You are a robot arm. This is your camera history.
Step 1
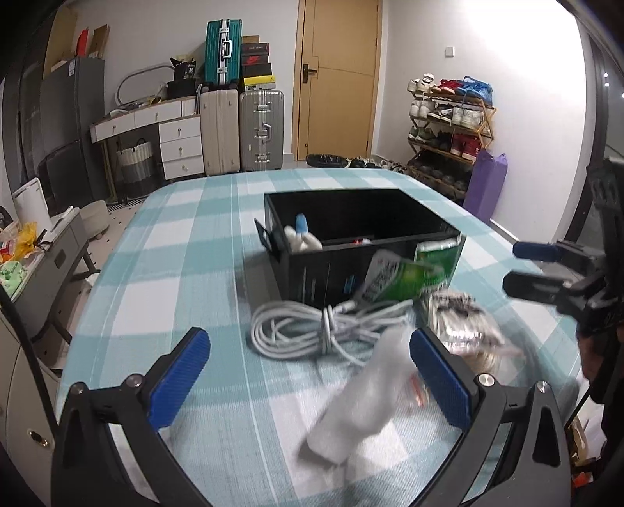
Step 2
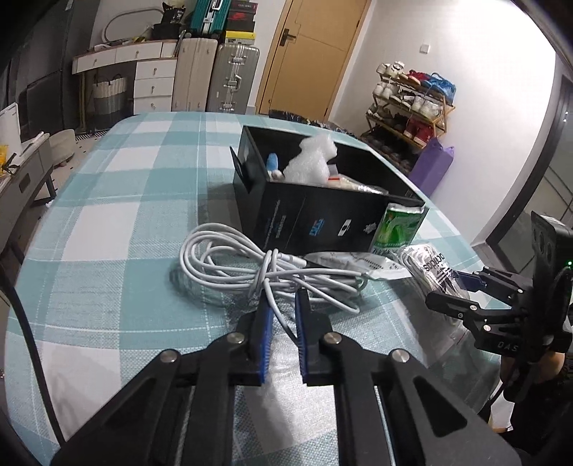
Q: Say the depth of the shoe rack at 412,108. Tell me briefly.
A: Estimated at 115.3 centimeters.
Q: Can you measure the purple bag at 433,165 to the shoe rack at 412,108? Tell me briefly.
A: Roughly 44.7 centimeters.
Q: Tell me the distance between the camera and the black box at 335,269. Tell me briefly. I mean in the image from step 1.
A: About 17.4 centimeters.
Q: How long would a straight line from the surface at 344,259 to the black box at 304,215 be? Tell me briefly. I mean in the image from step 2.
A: Estimated: 4.7 centimeters.
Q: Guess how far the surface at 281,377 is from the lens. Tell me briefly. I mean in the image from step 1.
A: 15.9 centimeters, roughly.
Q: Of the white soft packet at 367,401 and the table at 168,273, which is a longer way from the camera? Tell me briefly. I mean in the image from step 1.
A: Probably the table.
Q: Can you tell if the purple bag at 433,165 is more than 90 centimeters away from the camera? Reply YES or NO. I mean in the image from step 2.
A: YES.
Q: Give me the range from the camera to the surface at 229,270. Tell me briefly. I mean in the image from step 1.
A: It's about 25.3 centimeters away.
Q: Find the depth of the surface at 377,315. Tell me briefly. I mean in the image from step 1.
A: The surface at 377,315 sits about 16.0 centimeters away.
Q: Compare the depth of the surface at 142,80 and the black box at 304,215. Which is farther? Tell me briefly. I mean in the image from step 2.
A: The surface at 142,80 is the more distant one.
